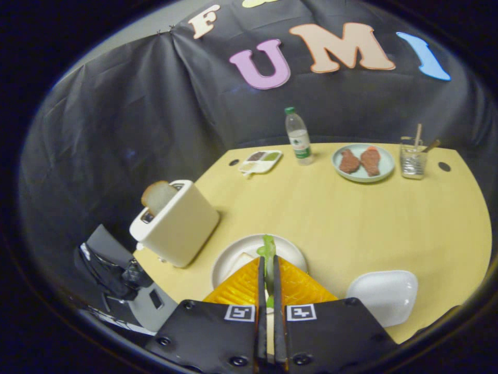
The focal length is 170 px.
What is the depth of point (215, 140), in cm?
104.1
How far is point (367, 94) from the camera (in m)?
0.514
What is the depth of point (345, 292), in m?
0.237
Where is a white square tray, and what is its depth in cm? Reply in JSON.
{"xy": [385, 296], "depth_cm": 19.1}
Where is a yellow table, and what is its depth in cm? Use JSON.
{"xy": [350, 218], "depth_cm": 36.7}
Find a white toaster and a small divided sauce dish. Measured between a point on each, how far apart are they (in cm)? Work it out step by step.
White toaster: at (177, 222), depth: about 34.8 cm
Small divided sauce dish: at (261, 161), depth: about 66.7 cm
Gap in the image plane: about 28.3 cm
Depth gap = 66.7 - 34.8 = 31.9 cm
Straight-line distance = sqrt(gap in the image plane^2 + depth gap^2) = sqrt(28.3^2 + 31.9^2) = 42.6 cm
